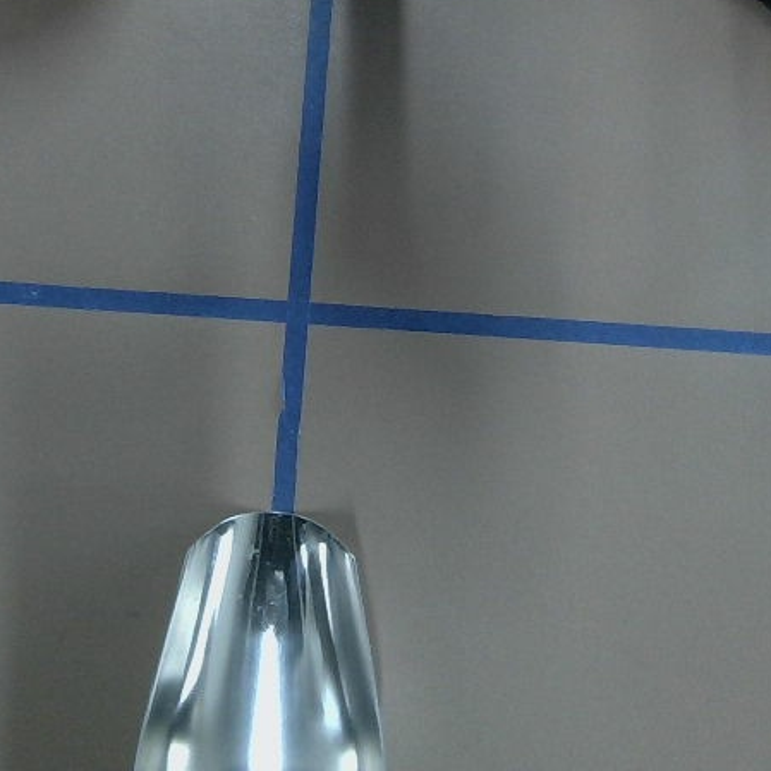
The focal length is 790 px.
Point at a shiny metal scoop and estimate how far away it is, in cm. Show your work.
Pixel: (267, 672)
Opposite edges: (165, 642), (368, 642)
Span in the image = 368 - 165 = 203 px
Real span ~ 8.5 cm
Depth = focal length * real span / span in the image = 790 * 8.5 / 203 = 33.1 cm
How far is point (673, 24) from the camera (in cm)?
36.8
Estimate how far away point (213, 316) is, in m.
0.36
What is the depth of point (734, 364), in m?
0.36
